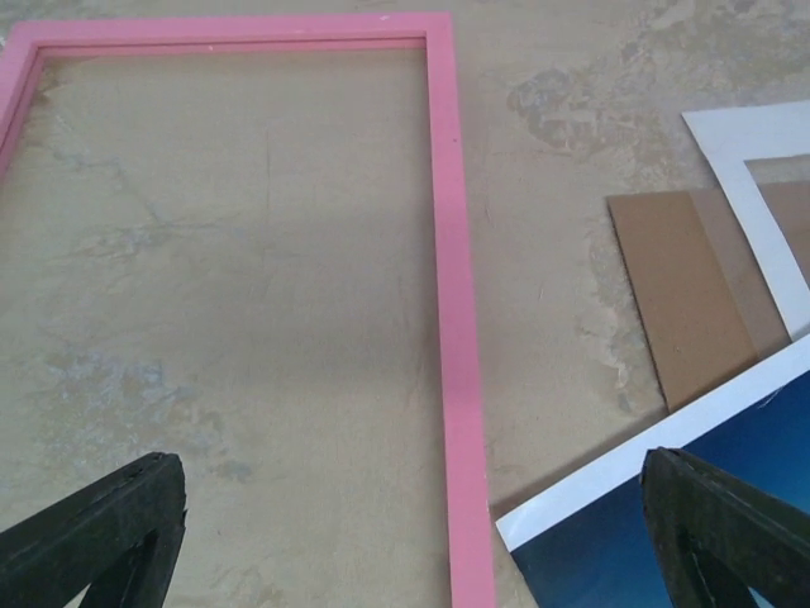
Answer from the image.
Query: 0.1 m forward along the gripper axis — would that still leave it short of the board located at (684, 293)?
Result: Yes.
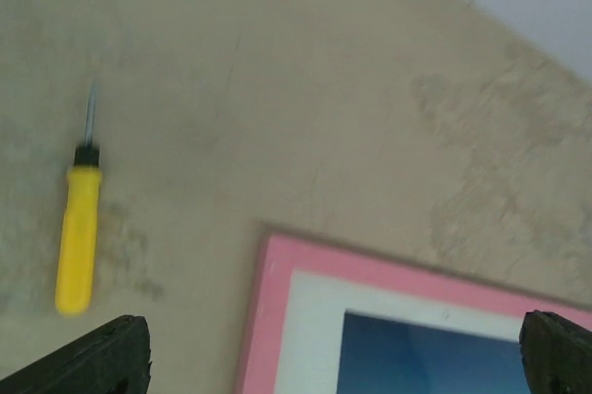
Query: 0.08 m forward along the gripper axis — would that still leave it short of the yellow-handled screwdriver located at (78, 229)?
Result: Yes.
